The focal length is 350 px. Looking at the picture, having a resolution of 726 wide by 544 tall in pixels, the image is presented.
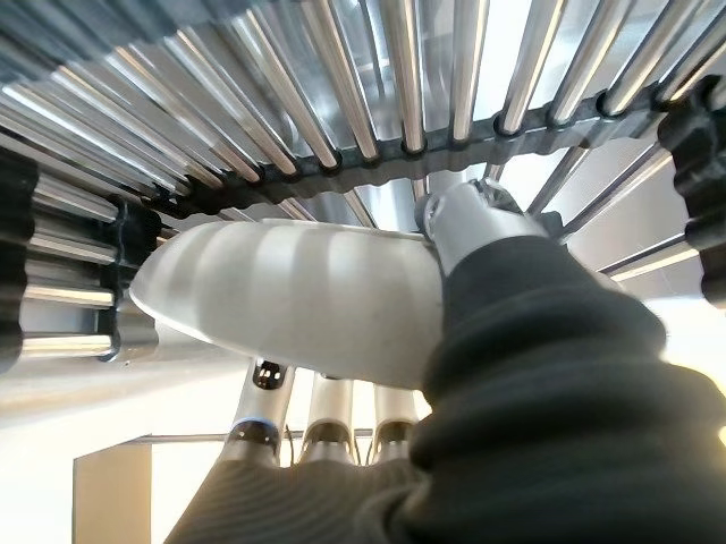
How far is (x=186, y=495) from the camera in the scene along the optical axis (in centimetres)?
43.9

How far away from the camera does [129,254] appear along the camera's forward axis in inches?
4.78

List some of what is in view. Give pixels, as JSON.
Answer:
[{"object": "plate", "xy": [284, 295]}]
